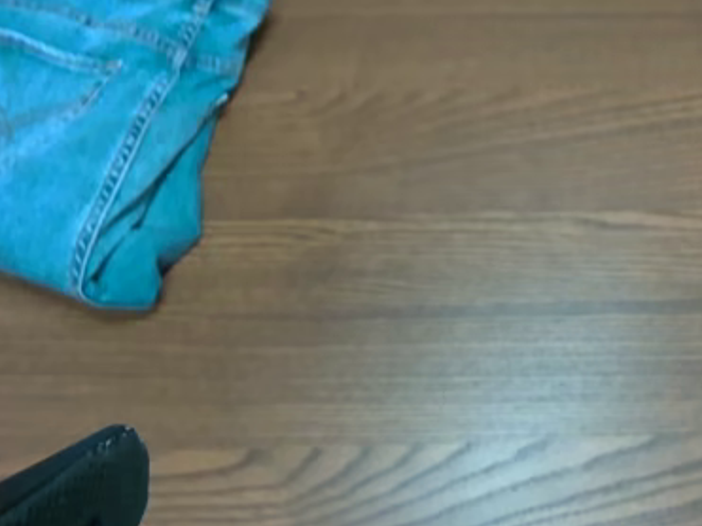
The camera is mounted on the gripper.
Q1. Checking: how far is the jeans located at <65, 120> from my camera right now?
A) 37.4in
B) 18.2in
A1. B) 18.2in

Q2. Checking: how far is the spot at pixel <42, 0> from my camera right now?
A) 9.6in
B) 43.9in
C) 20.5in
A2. C) 20.5in

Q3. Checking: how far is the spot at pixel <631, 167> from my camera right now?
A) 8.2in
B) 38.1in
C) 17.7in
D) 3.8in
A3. C) 17.7in

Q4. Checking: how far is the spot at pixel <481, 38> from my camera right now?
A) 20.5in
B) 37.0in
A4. A) 20.5in

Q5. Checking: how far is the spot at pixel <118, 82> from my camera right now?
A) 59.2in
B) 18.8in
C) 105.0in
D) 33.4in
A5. B) 18.8in

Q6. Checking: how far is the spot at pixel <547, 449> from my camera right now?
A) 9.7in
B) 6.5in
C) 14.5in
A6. C) 14.5in

